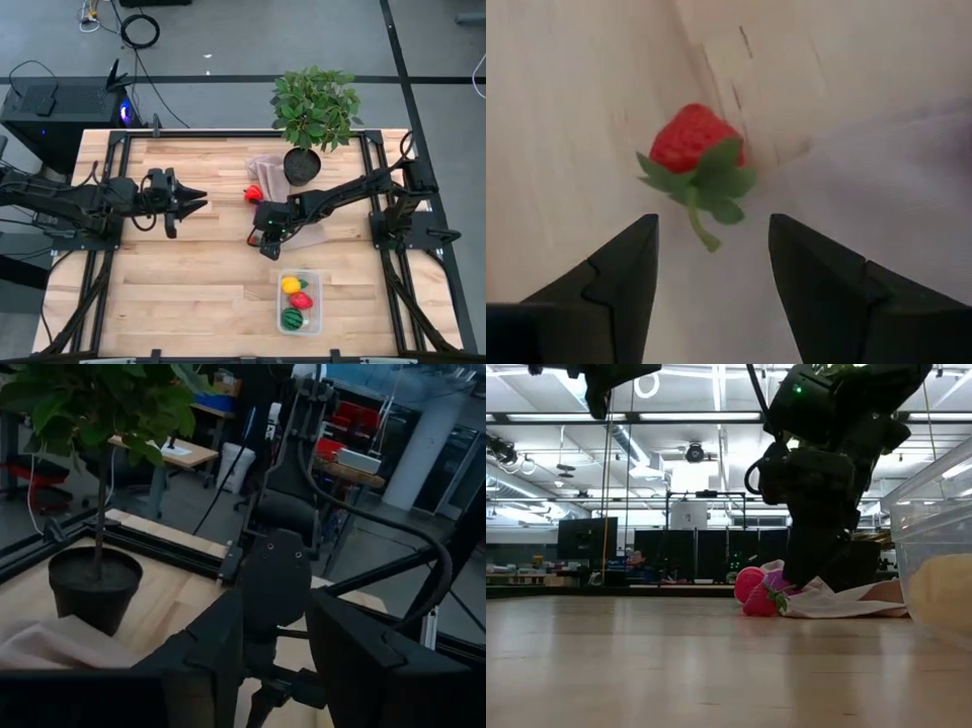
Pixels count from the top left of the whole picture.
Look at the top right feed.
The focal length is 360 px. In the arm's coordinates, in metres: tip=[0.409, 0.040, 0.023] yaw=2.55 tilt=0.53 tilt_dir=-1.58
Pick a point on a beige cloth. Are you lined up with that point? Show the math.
Beige cloth: pixel (911, 220)
Where the gripper would land: (734, 222)
Error right in the image ~ 0.056 m
Error up in the image ~ 0.003 m
Image right, in the arm's axes = (cos(yaw), sin(yaw)) = (cos(2.55), sin(2.55)) = (-0.830, 0.558)
Image up, in the arm's axes = (-sin(yaw), cos(yaw)) = (-0.558, -0.830)
Move = error right * image right + error up * image up = 0.056 * (-0.830, 0.558) + 0.003 * (-0.558, -0.830) = (-0.048, 0.029) m
Target = tip + move = (0.409, 0.040) + (-0.048, 0.029) = (0.361, 0.069) m
Distance to move = sqrt((-0.048)**2 + 0.029**2) = 0.056 m
Lined up (within 0.02 m)? 0.056 >= 0.02, so no
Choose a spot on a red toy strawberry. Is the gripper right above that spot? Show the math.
Red toy strawberry: pixel (690, 141)
Where the gripper would land: (734, 222)
Error right in the image ~ -0.010 m
Error up in the image ~ 0.027 m
Image right, in the arm's axes = (cos(yaw), sin(yaw)) = (cos(2.55), sin(2.55)) = (-0.830, 0.558)
Image up, in the arm's axes = (-sin(yaw), cos(yaw)) = (-0.558, -0.830)
Move = error right * image right + error up * image up = -0.010 * (-0.830, 0.558) + 0.027 * (-0.558, -0.830) = (-0.007, -0.028) m
Target = tip + move = (0.409, 0.040) + (-0.007, -0.028) = (0.402, 0.012) m
Distance to move = sqrt((-0.007)**2 + (-0.028)**2) = 0.029 m
Lined up (within 0.02 m)? 0.029 >= 0.02, so no
